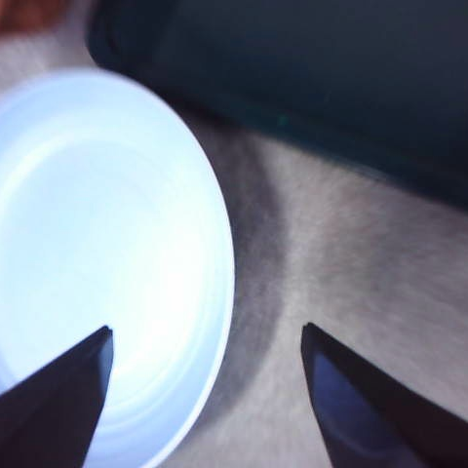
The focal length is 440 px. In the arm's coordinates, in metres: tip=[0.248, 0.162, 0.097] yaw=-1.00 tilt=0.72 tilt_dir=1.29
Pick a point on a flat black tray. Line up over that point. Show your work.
Flat black tray: pixel (327, 88)
Spot straight below the gripper: (288, 327)
Error right in the picture ~ 0.019 m
Error up in the picture ~ 0.097 m
Picture right, in the arm's axes = (cos(yaw), sin(yaw)) = (cos(-1.00), sin(-1.00)) = (0.540, -0.841)
Picture up, in the arm's axes = (-sin(yaw), cos(yaw)) = (0.841, 0.540)
Move = error right * picture right + error up * picture up = 0.019 * (0.540, -0.841) + 0.097 * (0.841, 0.540) = (0.092, 0.036) m
Goal = tip + move = (0.248, 0.162) + (0.092, 0.036) = (0.340, 0.198) m
Distance to move = sqrt(0.092**2 + 0.036**2) = 0.099 m
Lined up to begin with (within 0.02 m)? 0.099 >= 0.02, so no
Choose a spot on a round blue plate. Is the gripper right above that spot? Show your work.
Round blue plate: pixel (15, 195)
Spot straight below the gripper: (288, 327)
Error right in the picture ~ -0.164 m
Error up in the picture ~ 0.071 m
Picture right, in the arm's axes = (cos(yaw), sin(yaw)) = (cos(-1.00), sin(-1.00)) = (0.540, -0.841)
Picture up, in the arm's axes = (-sin(yaw), cos(yaw)) = (0.841, 0.540)
Move = error right * picture right + error up * picture up = -0.164 * (0.540, -0.841) + 0.071 * (0.841, 0.540) = (-0.029, 0.176) m
Goal = tip + move = (0.248, 0.162) + (-0.029, 0.176) = (0.219, 0.338) m
Distance to move = sqrt((-0.029)**2 + 0.176**2) = 0.178 m
Lined up (within 0.02 m)? 0.178 >= 0.02, so no
